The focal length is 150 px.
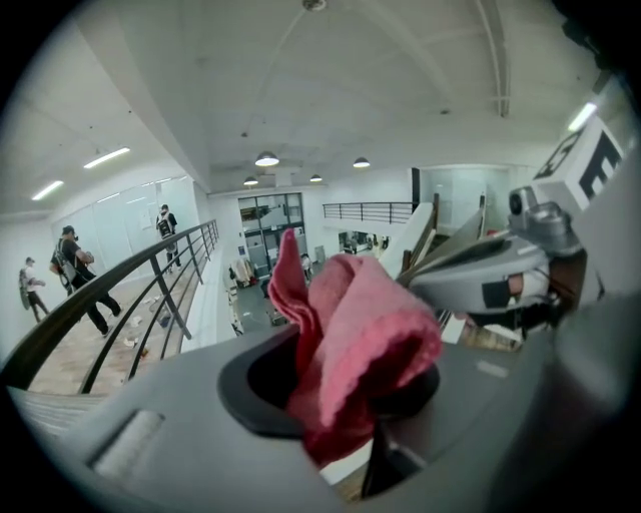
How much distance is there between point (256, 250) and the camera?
24.615ft

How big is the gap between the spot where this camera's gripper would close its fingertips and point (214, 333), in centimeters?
158.5

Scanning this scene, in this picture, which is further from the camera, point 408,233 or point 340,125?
point 340,125

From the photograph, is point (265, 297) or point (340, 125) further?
point (265, 297)

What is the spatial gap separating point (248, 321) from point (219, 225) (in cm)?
430.1

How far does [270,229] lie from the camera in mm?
7778

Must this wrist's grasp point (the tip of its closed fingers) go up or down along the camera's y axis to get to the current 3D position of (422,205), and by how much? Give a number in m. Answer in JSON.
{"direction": "up", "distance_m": 1.173}

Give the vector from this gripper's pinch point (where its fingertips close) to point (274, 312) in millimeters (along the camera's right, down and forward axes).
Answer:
(-1427, 1909, 4186)

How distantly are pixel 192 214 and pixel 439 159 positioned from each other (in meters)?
7.12

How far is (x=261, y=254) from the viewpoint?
25.293ft

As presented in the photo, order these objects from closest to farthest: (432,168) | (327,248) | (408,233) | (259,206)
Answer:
1. (408,233)
2. (432,168)
3. (259,206)
4. (327,248)

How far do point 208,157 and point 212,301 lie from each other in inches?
205.63

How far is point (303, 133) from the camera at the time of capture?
424.0 cm

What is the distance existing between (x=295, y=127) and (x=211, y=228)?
4.45m

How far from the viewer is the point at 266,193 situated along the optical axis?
6970 millimetres

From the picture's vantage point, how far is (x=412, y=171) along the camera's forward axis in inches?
176.04

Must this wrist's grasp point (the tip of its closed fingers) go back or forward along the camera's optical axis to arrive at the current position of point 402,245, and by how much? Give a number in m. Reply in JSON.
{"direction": "forward", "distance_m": 2.939}

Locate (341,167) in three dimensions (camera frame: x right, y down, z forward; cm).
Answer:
(95.2, -385.9, 664.9)

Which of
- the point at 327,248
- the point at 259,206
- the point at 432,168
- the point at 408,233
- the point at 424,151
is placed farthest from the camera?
the point at 327,248

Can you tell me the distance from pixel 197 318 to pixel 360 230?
658.1 centimetres

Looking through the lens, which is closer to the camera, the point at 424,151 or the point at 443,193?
the point at 424,151

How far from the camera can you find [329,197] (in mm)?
8309

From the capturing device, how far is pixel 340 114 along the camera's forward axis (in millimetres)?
3356

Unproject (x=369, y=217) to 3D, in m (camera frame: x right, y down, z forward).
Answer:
(2.101, -1.338, 6.338)

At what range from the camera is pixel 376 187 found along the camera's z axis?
5689 millimetres

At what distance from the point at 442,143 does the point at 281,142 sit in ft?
16.94

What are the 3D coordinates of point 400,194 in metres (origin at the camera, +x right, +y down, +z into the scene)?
(2.896, -1.964, 4.967)
